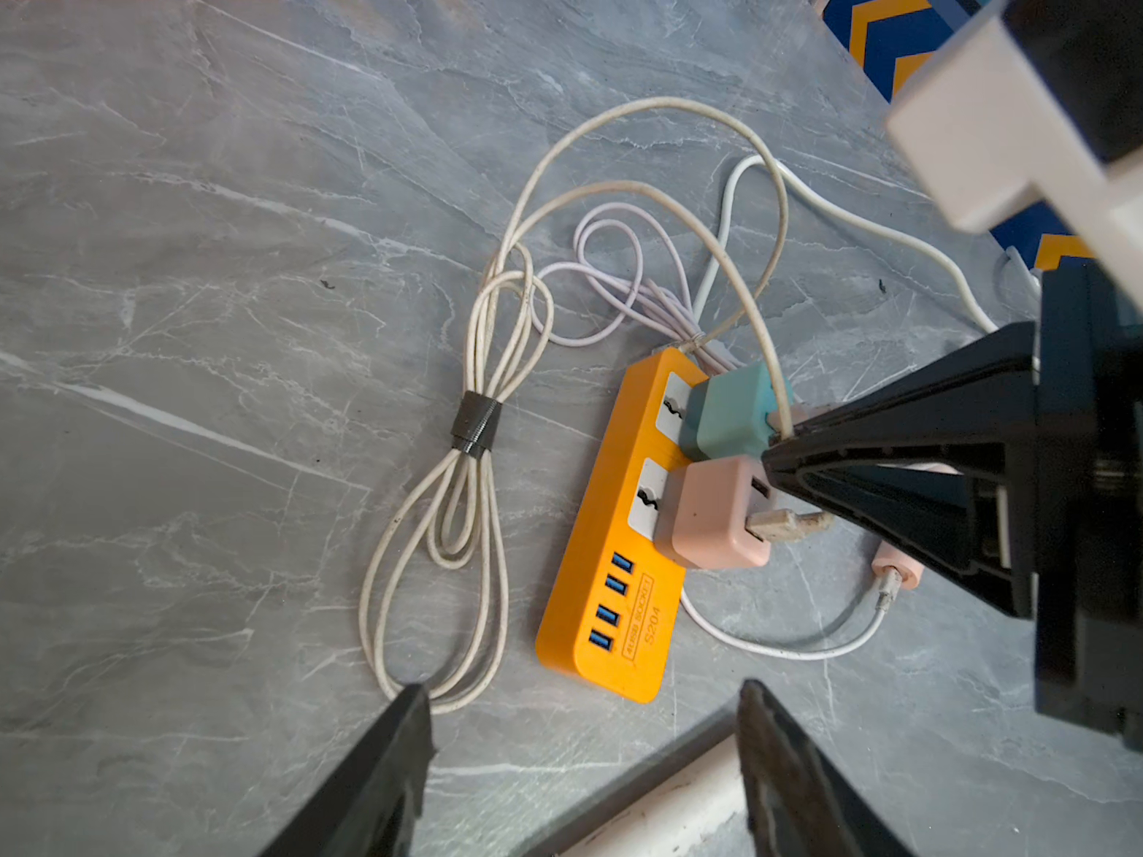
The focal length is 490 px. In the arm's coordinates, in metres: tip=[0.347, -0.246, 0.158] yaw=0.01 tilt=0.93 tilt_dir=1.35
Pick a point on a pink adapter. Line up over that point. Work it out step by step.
Pink adapter: at (717, 512)
Spot straight below the gripper: (490, 686)
Gap right in the image ~ 0.082 m
Gap up in the image ~ 0.063 m
Image right, in the arm's axes = (cos(yaw), sin(yaw)) = (cos(0.01), sin(0.01)) = (1.000, 0.010)
Image up, in the arm's axes = (-sin(yaw), cos(yaw)) = (-0.010, 1.000)
Move = gap right * image right + gap up * image up = 0.082 * (1.000, 0.010) + 0.063 * (-0.010, 1.000) = (0.081, 0.064) m
Goal = tip + move = (0.347, -0.246) + (0.081, 0.064) = (0.428, -0.182) m
Length of the move = sqrt(0.081**2 + 0.064**2) = 0.103 m
Lined up already (within 0.02 m)? 0.103 >= 0.02, so no
